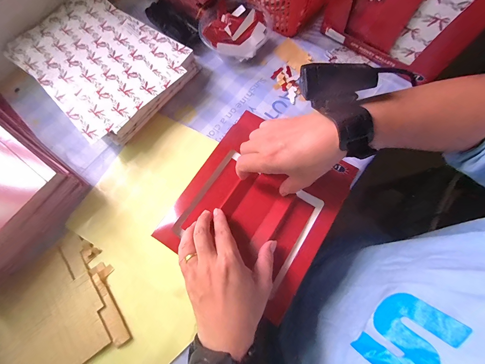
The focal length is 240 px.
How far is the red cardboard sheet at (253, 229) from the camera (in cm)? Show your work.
Endpoints: (261, 118), (169, 248)
Actual size ≈ 22.3 cm
Size in pixels = √((261 − 169)² + (248 − 118)²) = 159 px
Distance = focal length × actual size / size in pixels = 240 × 22.3 / 159 = 33.7 cm
